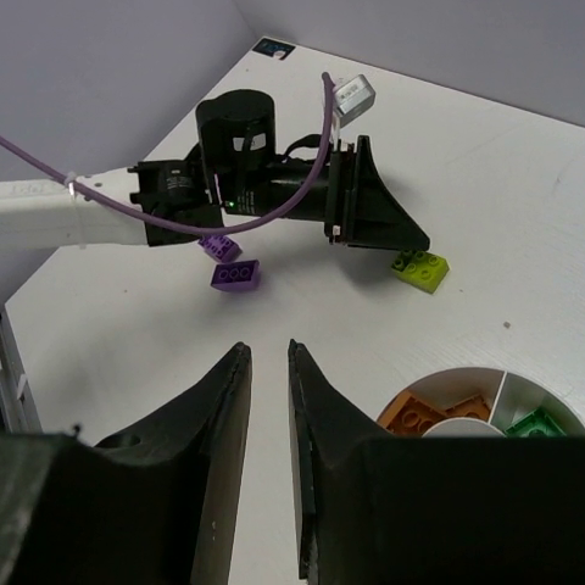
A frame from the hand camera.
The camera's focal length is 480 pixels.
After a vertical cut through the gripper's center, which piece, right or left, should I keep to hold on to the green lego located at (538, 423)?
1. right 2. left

1

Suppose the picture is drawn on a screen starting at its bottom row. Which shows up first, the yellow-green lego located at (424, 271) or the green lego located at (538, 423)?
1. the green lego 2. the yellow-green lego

1

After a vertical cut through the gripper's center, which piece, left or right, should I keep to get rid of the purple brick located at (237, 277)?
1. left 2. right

2

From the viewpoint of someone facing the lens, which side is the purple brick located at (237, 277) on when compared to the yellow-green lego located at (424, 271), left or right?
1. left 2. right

2

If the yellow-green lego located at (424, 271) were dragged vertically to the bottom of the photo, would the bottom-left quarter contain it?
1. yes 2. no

2

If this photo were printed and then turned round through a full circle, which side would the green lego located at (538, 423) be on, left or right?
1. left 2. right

2

